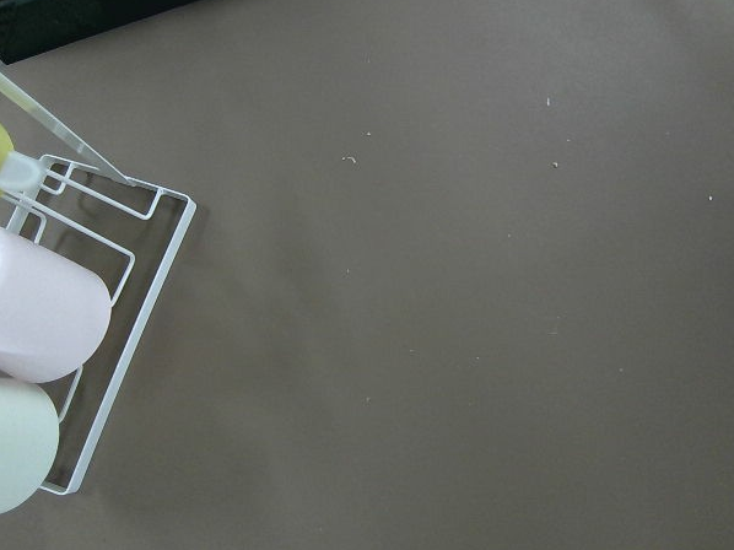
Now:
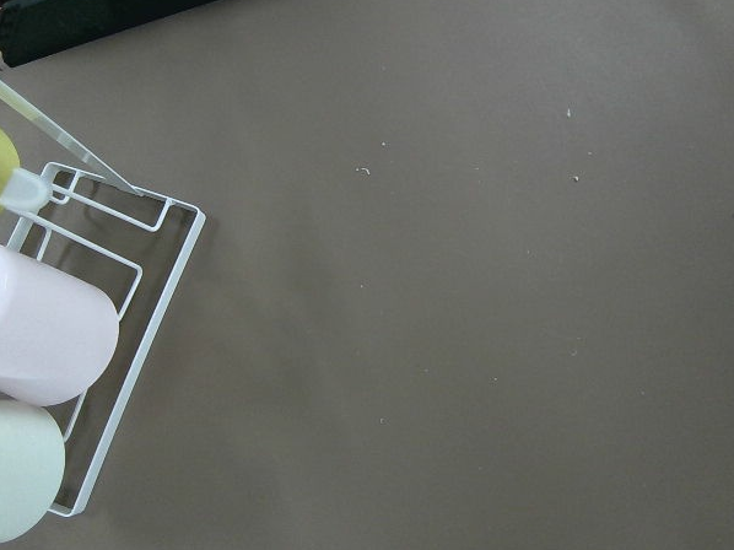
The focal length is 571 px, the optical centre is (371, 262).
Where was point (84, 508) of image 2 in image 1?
[78, 487]
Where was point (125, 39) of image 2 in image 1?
[118, 36]
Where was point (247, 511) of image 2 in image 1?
[237, 488]
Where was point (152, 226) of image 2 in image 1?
[144, 214]
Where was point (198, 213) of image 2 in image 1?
[188, 201]
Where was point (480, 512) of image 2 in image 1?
[464, 486]
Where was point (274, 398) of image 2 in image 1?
[263, 379]
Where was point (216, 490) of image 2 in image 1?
[207, 469]
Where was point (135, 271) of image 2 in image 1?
[128, 258]
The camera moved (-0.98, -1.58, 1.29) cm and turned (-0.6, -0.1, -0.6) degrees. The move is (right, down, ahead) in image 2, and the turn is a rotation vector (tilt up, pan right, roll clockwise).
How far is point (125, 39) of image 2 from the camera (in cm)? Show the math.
In image 1: (118, 36)
Lens distortion: small
With the camera's turn undone = (118, 36) rotated by (0.6, 0.1, 0.6) degrees = (121, 27)
Disparity in y = 27 - 39 = -12 px
Pixels from centre = 27 - 262 = -235 px
Depth = (focal length · move down - pixels from centre · move ahead) / disparity = (571 · (-1.58) - (-235) · 1.29) / (-12) = (-902.18 - (-303.15)) / (-12) = -599.03 / (-12) = 49.9 cm
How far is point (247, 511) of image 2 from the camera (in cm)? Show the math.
In image 1: (237, 488)
Lens distortion: small
With the camera's turn undone = (237, 488) rotated by (0.6, 0.1, 0.6) degrees = (236, 480)
Disparity in y = 480 - 511 = -31 px
Pixels from centre = 480 - 262 = 218 px
Depth = (focal length · move down - pixels from centre · move ahead) / disparity = (571 · (-1.58) - 218 · 1.29) / (-31) = (-902.18 - 281.22) / (-31) = -1183.4 / (-31) = 38.2 cm
